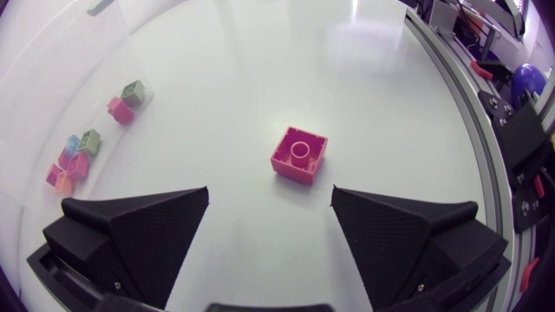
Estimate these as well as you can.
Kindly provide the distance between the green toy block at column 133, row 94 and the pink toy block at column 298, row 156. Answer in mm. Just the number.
220
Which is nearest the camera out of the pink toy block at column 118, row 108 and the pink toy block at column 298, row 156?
pink toy block at column 298, row 156
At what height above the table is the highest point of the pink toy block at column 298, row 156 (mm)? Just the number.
22
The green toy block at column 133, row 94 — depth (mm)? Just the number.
205
